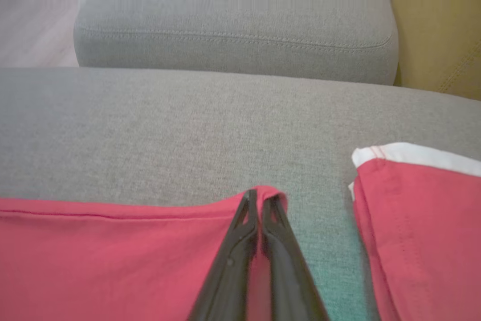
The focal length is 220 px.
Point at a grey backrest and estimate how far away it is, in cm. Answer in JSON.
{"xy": [239, 39], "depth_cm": 30.7}
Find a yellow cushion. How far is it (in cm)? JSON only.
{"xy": [474, 45], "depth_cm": 26.0}
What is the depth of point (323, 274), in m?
0.122
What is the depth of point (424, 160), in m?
0.125
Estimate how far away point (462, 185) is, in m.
0.114
